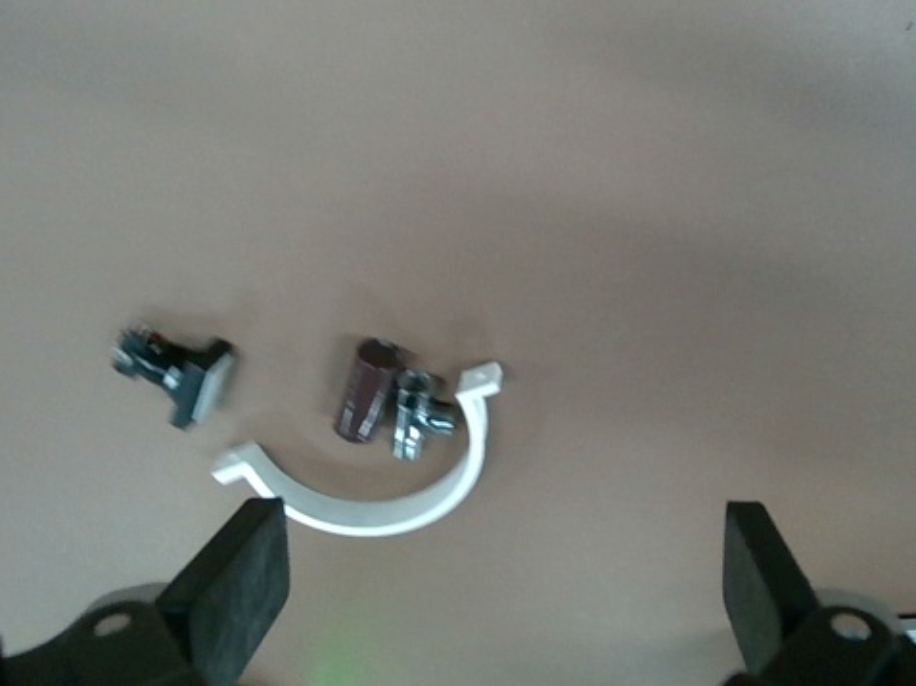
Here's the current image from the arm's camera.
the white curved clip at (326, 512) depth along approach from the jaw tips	328 millimetres
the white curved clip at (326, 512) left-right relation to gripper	left
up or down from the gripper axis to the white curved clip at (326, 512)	down
